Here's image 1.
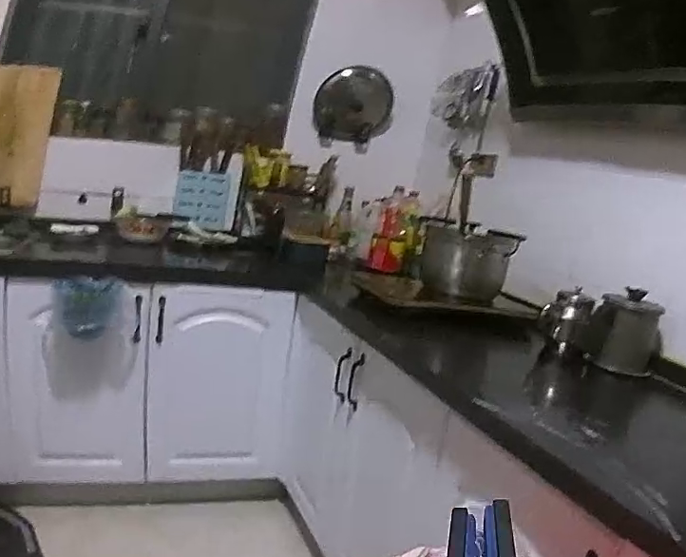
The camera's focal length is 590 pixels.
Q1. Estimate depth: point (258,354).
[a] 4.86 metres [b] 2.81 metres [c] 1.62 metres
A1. [c] 1.62 metres

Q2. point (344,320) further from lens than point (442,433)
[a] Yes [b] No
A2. [a] Yes

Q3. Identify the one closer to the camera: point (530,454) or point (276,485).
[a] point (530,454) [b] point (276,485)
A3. [a] point (530,454)

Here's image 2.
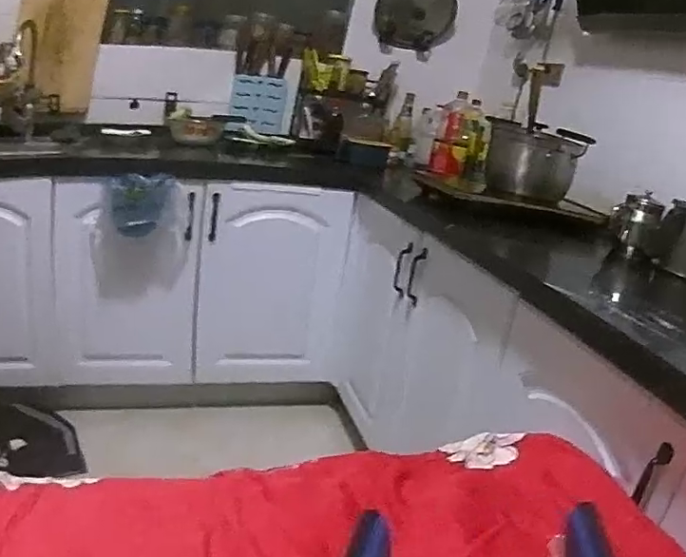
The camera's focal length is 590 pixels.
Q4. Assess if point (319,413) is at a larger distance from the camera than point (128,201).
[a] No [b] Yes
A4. [b] Yes

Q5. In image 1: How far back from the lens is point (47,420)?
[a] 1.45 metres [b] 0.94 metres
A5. [a] 1.45 metres

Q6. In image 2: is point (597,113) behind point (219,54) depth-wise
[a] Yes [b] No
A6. [b] No

